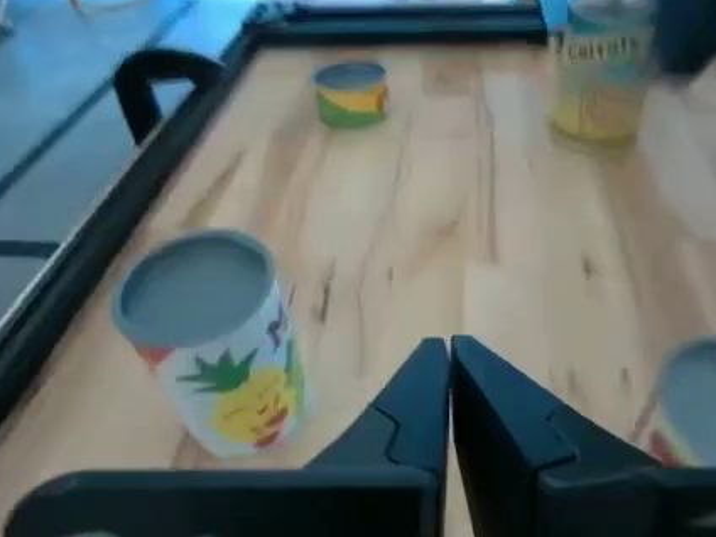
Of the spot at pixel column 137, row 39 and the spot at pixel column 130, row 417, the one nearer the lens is the spot at pixel column 130, row 417.
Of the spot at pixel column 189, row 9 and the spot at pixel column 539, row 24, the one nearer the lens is the spot at pixel column 539, row 24.
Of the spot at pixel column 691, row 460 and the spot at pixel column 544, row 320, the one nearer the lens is the spot at pixel column 691, row 460.
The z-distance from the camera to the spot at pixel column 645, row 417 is 9.7 inches.
